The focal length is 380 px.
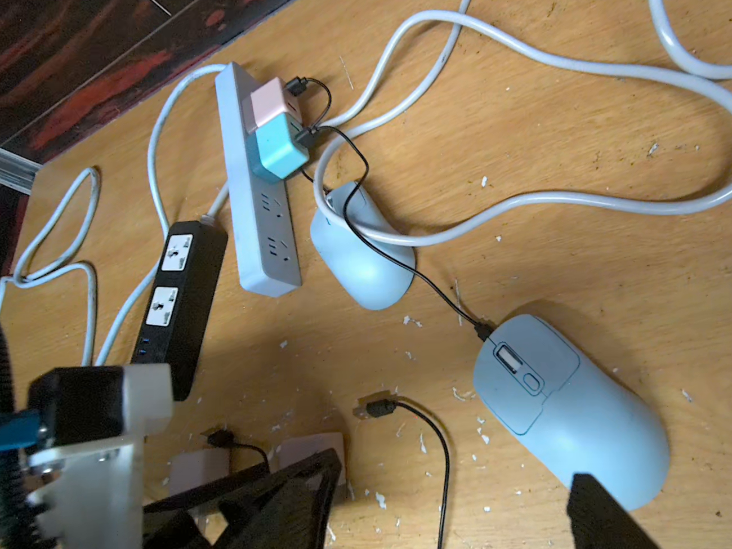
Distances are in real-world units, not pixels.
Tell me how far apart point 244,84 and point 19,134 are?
555 millimetres

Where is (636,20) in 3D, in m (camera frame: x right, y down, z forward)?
(0.190, -0.167, 0.239)

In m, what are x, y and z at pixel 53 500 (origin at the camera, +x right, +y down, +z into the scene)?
(-0.118, 0.082, 0.167)

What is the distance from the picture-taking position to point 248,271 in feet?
1.053

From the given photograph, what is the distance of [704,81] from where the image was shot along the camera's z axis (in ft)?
0.602

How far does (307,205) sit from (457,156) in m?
0.151

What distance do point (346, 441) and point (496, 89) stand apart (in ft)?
0.905

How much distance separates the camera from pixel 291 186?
38.8 centimetres

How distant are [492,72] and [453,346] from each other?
206mm

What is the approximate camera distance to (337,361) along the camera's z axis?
0.993ft

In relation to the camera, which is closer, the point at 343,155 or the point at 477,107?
the point at 477,107

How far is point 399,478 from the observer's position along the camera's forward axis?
24.9cm

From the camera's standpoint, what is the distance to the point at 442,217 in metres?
0.285

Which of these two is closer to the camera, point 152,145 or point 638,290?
point 638,290

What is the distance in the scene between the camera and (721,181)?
0.187m

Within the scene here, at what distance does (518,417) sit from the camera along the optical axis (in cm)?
18.9

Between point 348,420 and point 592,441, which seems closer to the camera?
point 592,441

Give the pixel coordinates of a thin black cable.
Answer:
(413, 269)
